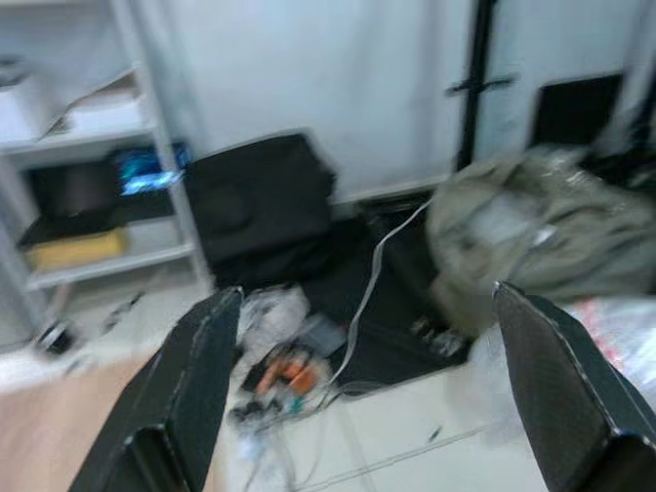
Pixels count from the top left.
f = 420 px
Find the distance between point (361, 422) and the camera. Answer in centimetres. Roughly is fine. Answer: 105
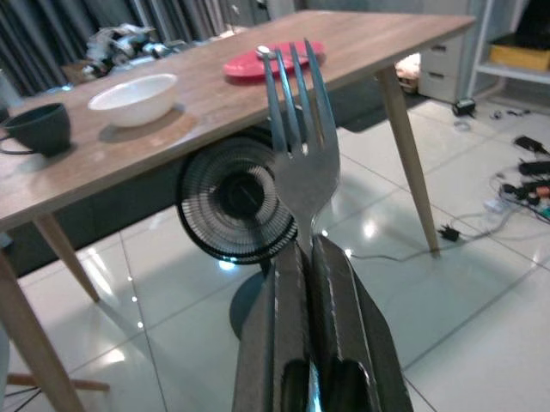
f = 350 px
Find the distance between point (179, 125) and the camera. Answer in centimetres. Roughly is fine. Answer: 54
